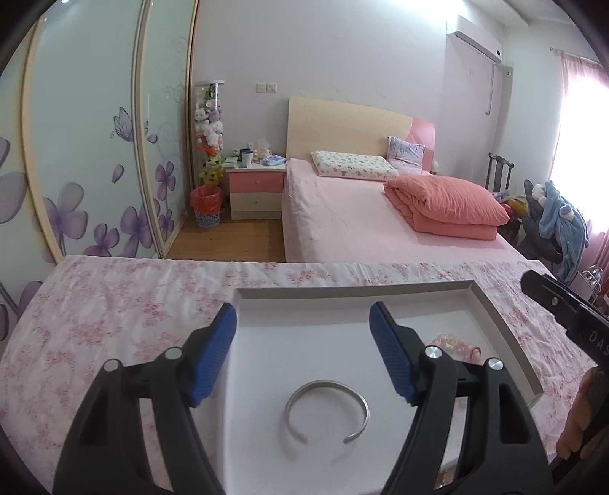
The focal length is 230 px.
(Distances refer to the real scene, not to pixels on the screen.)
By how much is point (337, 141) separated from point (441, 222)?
1.250 m

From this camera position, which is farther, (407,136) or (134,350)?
(407,136)

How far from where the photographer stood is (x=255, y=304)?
24.3cm

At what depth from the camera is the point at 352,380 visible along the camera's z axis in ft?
0.628

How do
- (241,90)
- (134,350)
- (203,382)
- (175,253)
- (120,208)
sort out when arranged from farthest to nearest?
(241,90) > (175,253) > (120,208) > (134,350) > (203,382)

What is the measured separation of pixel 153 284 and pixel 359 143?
2.069 meters

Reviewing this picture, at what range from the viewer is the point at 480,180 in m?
2.343

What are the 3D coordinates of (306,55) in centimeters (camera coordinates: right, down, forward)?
(2.2, -164.5, 149.7)

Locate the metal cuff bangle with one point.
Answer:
[326,410]

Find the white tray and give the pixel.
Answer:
[502, 334]

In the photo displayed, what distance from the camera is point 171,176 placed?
1.513 meters

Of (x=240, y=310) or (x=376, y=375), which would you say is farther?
(x=240, y=310)

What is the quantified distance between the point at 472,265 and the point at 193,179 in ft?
7.225

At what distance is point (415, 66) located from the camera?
156.2 cm

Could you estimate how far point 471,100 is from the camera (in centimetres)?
174.6

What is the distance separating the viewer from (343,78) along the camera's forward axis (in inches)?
64.67

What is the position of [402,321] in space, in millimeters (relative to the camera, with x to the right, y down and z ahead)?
(119, 87, 254)

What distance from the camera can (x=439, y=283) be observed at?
0.885 ft

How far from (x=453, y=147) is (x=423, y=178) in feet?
5.015

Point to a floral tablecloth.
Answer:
(95, 316)

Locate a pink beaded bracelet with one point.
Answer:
(455, 345)
